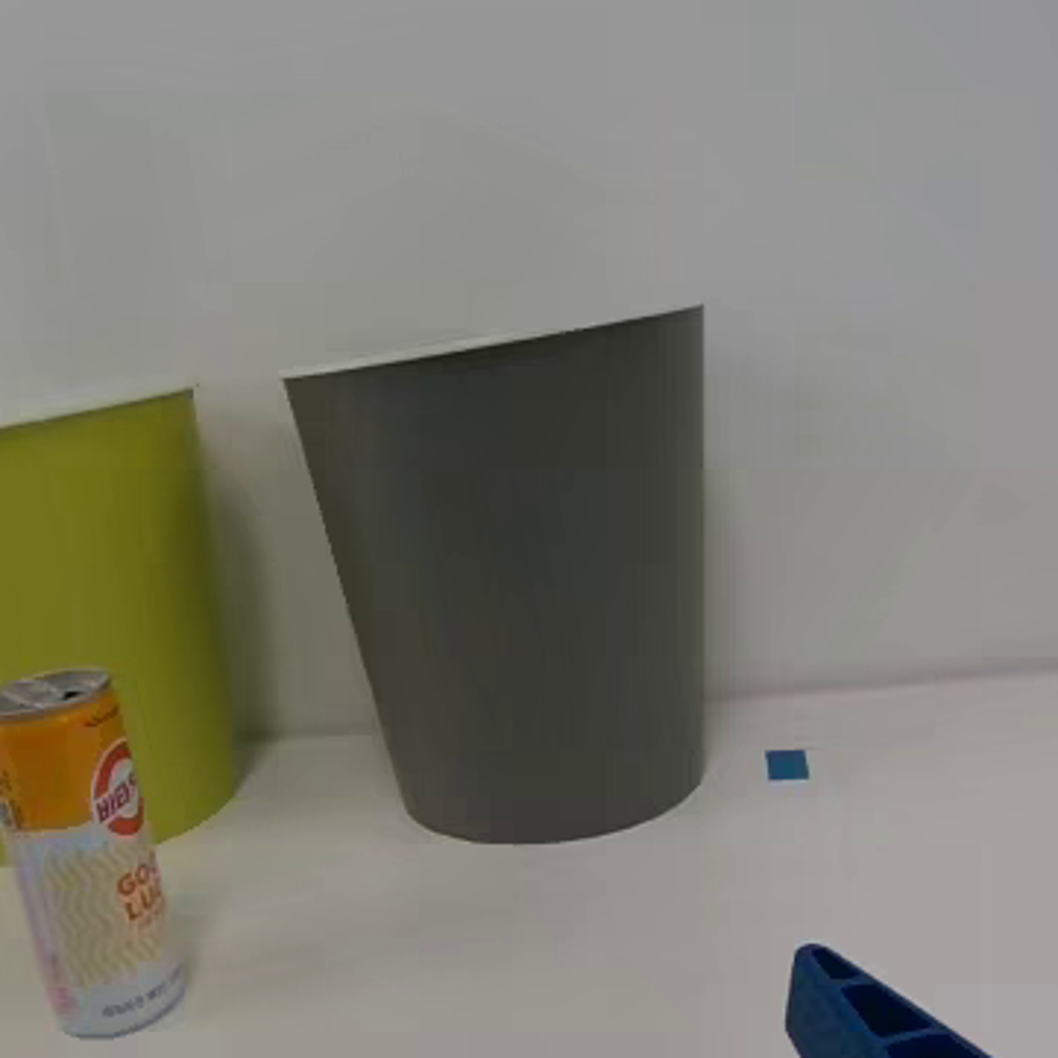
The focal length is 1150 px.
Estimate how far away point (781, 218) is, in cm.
59.3
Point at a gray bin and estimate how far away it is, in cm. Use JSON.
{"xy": [526, 575], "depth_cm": 48.9}
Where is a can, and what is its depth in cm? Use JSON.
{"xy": [71, 810], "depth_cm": 41.1}
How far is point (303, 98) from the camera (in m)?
0.617
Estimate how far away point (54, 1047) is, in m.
0.436
